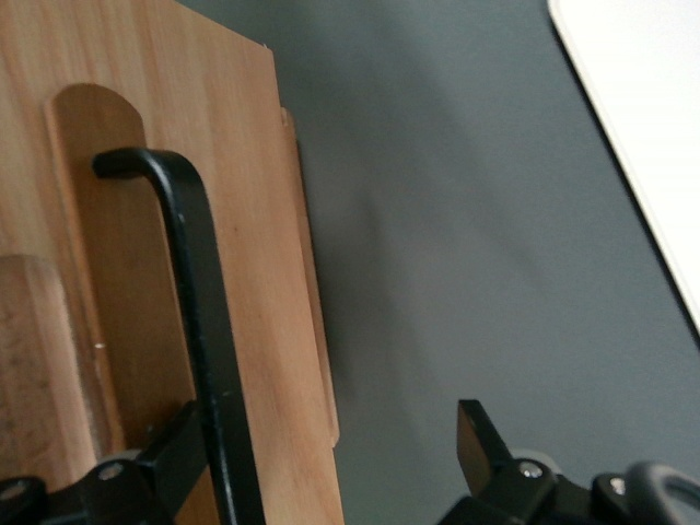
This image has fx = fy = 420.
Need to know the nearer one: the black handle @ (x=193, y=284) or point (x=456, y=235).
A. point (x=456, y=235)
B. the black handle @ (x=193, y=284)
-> B
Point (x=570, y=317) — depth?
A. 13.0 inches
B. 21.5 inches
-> A
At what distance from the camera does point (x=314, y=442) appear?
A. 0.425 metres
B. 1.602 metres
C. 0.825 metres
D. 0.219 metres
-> D
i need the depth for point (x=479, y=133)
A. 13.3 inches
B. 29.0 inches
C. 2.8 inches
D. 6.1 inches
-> A
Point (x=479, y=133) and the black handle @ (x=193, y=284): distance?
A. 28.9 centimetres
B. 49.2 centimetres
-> A
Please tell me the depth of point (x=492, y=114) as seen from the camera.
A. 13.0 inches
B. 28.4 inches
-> A
